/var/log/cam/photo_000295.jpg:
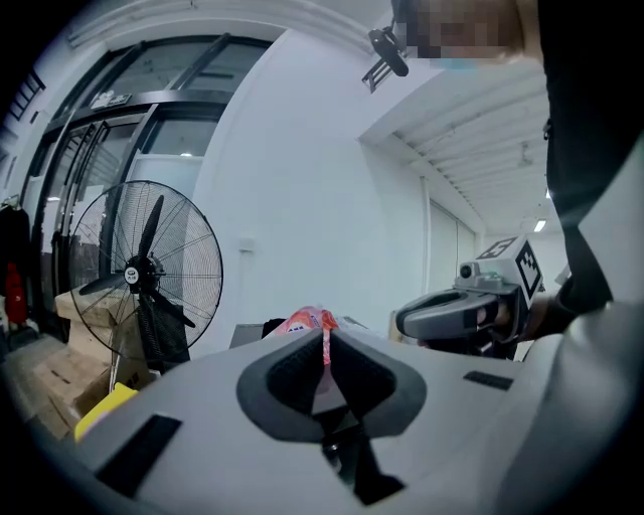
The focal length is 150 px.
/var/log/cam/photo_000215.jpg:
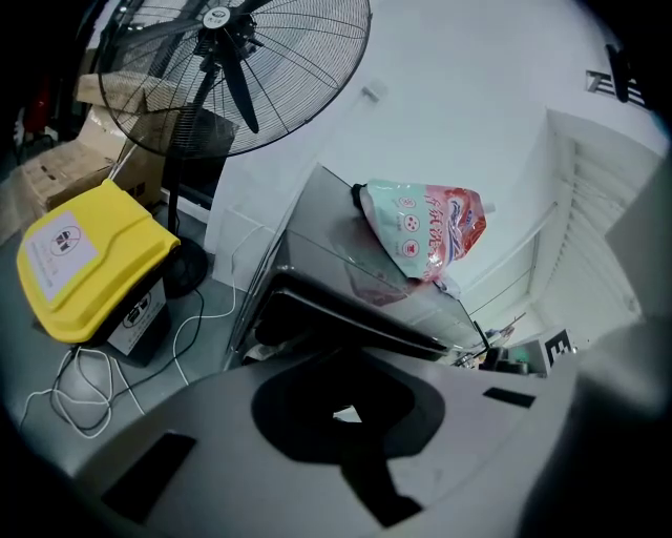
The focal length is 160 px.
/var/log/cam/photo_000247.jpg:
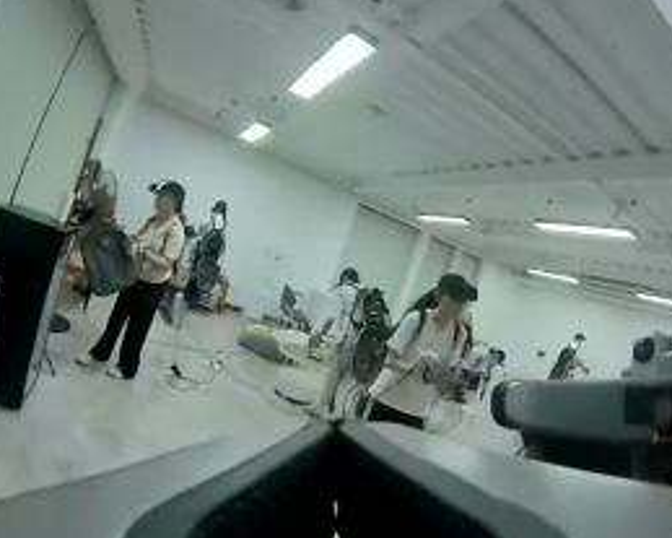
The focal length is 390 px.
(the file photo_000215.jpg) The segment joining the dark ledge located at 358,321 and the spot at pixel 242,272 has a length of 0.862 meters.
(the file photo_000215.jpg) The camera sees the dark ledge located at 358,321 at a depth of 0.117 meters.
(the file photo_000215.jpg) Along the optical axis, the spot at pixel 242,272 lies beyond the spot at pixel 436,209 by 0.586 meters.
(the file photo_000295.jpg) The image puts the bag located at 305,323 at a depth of 0.420 meters.
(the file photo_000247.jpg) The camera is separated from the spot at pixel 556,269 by 4.254 meters.
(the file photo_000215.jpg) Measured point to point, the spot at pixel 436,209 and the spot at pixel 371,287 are 0.162 meters apart.
